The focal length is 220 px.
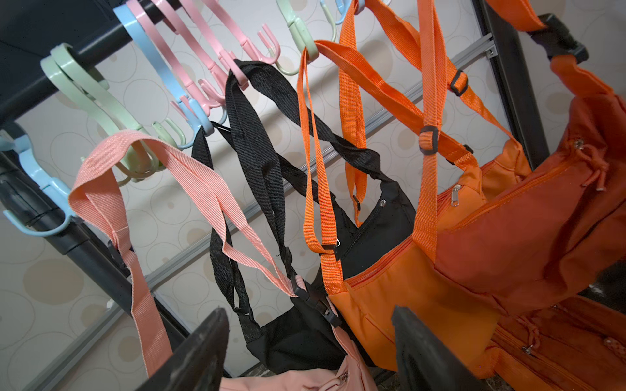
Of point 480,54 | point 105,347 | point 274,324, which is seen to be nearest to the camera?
point 274,324

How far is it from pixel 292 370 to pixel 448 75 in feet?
1.403

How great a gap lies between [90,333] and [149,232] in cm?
23.2

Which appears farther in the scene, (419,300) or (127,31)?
(419,300)

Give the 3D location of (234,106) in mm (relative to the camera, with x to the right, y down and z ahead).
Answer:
(-80, -87, 230)

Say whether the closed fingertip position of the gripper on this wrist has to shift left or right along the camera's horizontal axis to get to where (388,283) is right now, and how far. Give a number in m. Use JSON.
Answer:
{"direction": "right", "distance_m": 0.110}

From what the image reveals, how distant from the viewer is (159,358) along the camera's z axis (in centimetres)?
24.5

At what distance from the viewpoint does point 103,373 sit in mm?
475

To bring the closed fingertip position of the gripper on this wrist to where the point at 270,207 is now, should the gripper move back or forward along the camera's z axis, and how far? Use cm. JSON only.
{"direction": "forward", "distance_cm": 15.5}

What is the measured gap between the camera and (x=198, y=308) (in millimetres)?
684

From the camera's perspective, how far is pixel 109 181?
0.217 metres

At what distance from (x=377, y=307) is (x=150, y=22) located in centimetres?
36.9

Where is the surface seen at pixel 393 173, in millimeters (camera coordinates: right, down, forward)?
(260, -65, 686)

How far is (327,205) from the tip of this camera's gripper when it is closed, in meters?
0.151

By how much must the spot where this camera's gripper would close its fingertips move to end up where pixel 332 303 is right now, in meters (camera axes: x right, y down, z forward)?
(0.025, 0.063, 0.149)

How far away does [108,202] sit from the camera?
0.213m

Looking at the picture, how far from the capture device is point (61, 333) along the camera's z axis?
44.9 centimetres

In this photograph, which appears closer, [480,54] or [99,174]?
[99,174]

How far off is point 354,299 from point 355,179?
180mm

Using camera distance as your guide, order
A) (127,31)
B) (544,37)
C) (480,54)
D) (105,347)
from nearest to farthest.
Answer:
1. (127,31)
2. (544,37)
3. (105,347)
4. (480,54)

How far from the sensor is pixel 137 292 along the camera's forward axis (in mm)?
224

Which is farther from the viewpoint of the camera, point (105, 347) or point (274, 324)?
point (105, 347)

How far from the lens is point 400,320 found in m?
0.087

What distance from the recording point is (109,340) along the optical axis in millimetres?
517

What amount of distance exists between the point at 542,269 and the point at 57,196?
563 mm

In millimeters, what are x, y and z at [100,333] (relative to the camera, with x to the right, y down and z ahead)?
(-469, 289, 488)

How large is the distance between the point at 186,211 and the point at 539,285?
0.721 m
